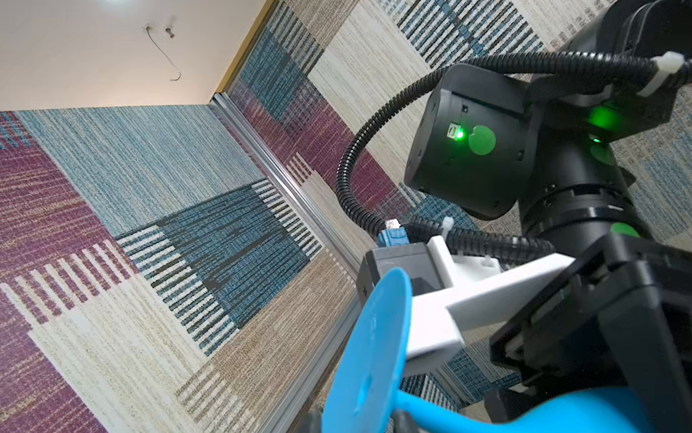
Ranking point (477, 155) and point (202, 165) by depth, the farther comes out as point (202, 165).
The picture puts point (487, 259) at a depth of 16 cm.
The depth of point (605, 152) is 20 cm.
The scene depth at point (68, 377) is 39 cm.
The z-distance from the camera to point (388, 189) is 79 cm.
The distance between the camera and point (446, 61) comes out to 66 cm.
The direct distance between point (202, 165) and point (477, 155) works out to 65 cm.
